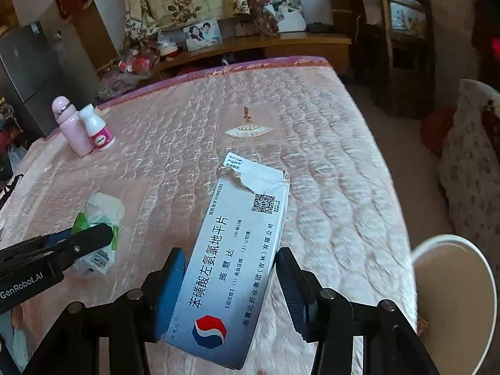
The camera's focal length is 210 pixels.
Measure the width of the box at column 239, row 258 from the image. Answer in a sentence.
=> The true width of the box at column 239, row 258 is 43mm.
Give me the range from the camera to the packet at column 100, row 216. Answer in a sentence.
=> The scene depth at the packet at column 100, row 216 is 164mm.
